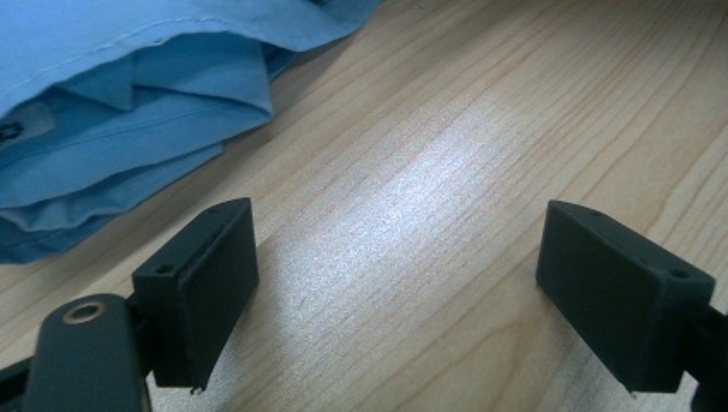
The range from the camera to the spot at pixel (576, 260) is seventy-eight millimetres.
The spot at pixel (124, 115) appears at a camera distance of one hundred four millimetres.
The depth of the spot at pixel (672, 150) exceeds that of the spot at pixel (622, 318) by fifty-six millimetres.
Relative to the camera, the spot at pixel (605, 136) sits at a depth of one hundred twenty-six millimetres.
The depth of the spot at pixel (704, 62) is one hundred forty-three millimetres.
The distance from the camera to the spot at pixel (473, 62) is one hundred forty-three millimetres.
